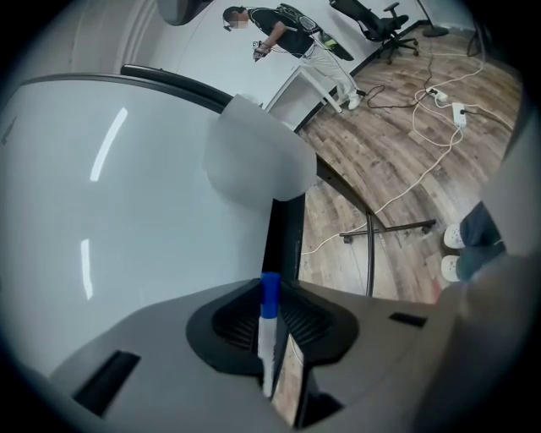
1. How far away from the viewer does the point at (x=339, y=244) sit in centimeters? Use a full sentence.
From the lens, the point at (x=339, y=244) is about 103.1 centimetres away.
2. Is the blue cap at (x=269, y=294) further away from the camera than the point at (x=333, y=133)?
no
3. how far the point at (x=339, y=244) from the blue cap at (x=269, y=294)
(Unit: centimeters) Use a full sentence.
The straight-line distance between the point at (x=339, y=244) and the blue cap at (x=269, y=294) is 112.7 centimetres.
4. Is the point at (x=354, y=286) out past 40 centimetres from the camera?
yes
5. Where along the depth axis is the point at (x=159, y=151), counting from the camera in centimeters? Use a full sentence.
The distance from the camera to the point at (x=159, y=151) is 10.1 centimetres.
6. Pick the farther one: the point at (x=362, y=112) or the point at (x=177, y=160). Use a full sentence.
Looking at the point at (x=362, y=112) and the point at (x=177, y=160), the one further back is the point at (x=362, y=112).
